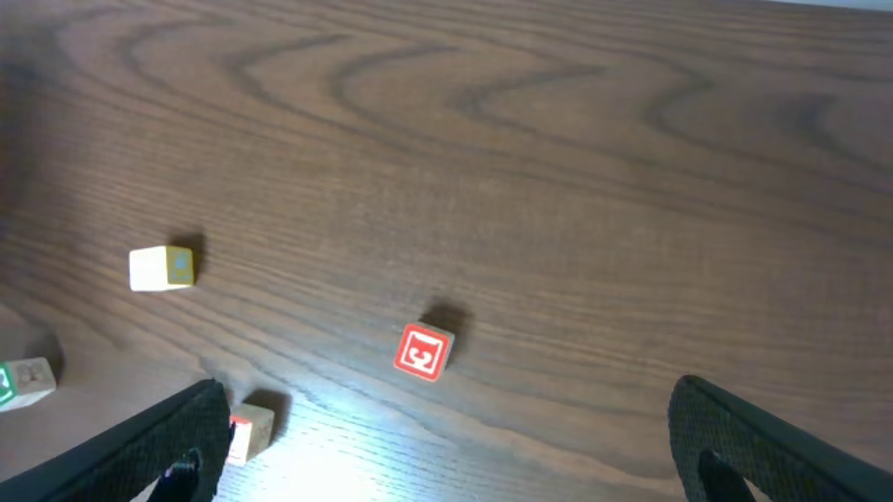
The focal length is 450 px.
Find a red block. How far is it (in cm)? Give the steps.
Location: (426, 342)
Endpoints: (414, 375), (432, 327)
Size in pixels = sqrt((432 - 414)^2 + (375 - 327)^2) = 51 px
Physical size ≈ 3.3 cm
Distance from the camera = focal length * physical size / size in pixels = 450 * 3.3 / 51 = 29.1 cm
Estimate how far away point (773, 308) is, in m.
0.292
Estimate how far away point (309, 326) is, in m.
0.339
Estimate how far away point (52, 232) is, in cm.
38.4
